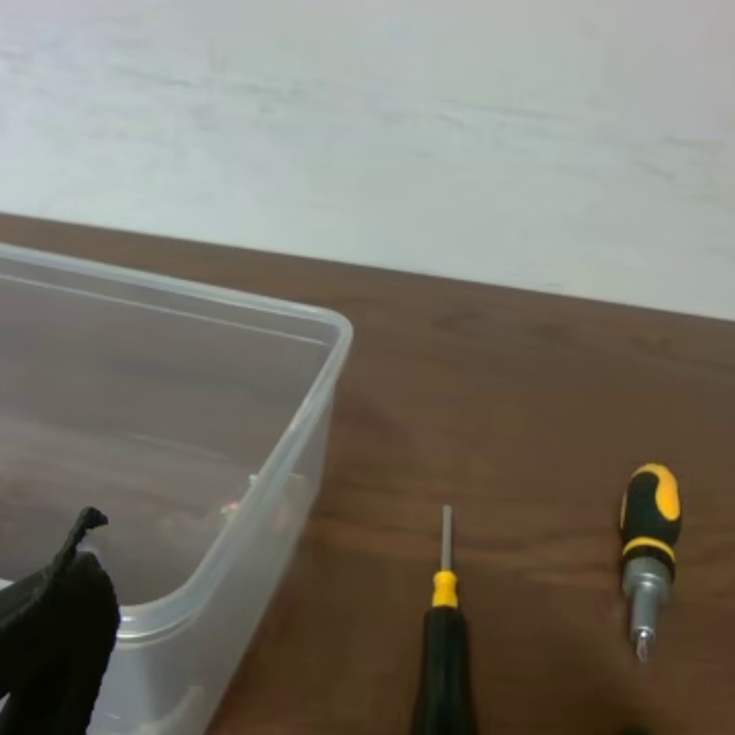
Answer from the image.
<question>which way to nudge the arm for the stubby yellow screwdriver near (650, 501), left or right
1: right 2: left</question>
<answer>1</answer>
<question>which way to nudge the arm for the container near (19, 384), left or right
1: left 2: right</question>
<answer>1</answer>
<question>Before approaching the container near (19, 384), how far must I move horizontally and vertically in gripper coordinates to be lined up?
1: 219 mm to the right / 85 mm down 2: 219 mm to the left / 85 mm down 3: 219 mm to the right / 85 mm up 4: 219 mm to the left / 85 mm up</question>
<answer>2</answer>
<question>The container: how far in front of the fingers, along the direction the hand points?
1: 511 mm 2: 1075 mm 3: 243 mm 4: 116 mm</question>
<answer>3</answer>
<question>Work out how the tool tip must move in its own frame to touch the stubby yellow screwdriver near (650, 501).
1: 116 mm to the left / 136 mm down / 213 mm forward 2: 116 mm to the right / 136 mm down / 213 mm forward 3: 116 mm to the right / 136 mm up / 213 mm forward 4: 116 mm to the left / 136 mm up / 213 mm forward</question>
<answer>2</answer>
